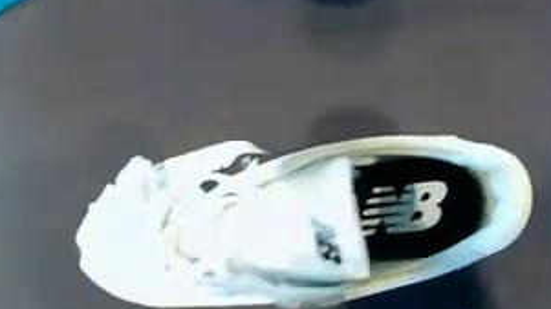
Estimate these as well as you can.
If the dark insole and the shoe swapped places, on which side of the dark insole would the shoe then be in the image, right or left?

Right.

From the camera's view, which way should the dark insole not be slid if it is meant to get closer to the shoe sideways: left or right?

Right.

